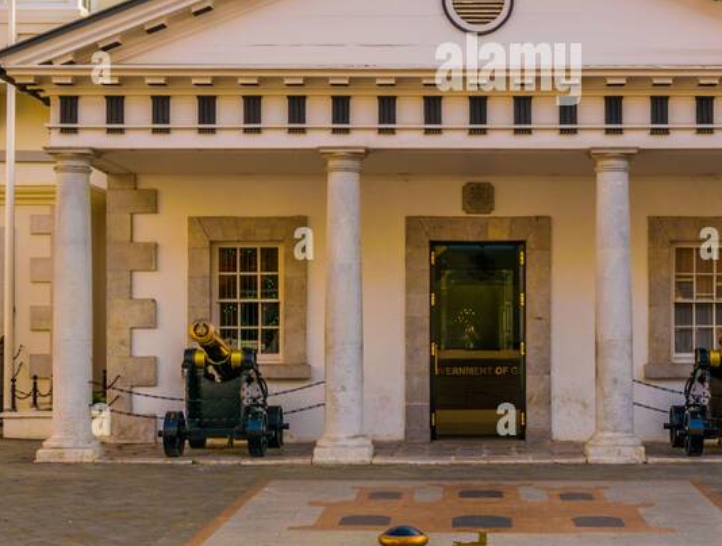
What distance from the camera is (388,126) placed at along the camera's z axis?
1781 cm

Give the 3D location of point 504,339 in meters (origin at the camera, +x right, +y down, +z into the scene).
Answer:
(1.95, 0.90, 20.16)

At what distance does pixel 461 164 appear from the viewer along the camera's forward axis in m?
19.2

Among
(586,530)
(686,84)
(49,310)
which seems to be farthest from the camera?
(49,310)

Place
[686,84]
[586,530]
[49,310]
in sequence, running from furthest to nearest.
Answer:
[49,310], [686,84], [586,530]

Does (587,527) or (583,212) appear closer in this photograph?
(587,527)

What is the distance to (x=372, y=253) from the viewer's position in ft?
65.9

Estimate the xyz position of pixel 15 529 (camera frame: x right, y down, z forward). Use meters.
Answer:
(-3.02, 2.24, 13.75)

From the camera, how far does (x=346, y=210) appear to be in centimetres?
1807

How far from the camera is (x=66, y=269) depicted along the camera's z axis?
18.6 m

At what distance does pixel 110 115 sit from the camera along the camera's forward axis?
18100mm

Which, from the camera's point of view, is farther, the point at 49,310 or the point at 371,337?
the point at 49,310

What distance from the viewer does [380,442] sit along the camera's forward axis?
19946 millimetres

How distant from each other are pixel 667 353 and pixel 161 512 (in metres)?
8.01

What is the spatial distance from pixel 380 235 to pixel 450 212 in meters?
1.00

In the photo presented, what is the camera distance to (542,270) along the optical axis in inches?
788

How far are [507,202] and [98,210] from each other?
24.1 ft

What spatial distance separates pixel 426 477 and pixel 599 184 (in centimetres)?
412

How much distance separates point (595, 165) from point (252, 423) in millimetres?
5420

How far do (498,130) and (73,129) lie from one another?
200 inches

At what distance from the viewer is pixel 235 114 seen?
18.0 m

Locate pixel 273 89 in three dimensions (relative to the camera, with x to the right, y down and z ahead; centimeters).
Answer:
(-104, -220, 1788)

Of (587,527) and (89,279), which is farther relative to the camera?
(89,279)
